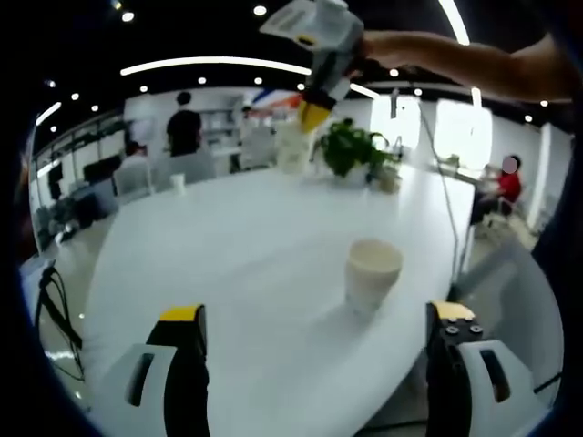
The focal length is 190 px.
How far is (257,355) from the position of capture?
199mm

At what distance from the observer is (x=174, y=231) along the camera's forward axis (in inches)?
18.42

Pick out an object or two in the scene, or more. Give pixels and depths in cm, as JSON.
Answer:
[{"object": "cup", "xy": [293, 146], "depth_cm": 27.3}]

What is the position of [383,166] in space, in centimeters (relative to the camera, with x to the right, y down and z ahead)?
(34.3, -26.8, 84.2)

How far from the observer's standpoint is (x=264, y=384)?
0.163m

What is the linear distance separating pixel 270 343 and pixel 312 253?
0.226 m

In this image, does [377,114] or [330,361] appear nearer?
[330,361]

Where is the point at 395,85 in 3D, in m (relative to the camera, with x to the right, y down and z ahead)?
(2.256, -3.673, 3.840)

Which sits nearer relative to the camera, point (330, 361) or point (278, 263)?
point (330, 361)

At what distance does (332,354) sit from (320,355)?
0.016m

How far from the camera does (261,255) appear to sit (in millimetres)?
399

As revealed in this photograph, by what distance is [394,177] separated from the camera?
820 mm

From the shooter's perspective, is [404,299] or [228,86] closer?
[404,299]

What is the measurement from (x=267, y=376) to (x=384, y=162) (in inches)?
35.29

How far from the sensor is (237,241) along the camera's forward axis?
17.45 inches

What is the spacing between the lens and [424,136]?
438.7 cm

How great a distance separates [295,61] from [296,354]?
506.4 cm

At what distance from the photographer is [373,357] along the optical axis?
199 mm
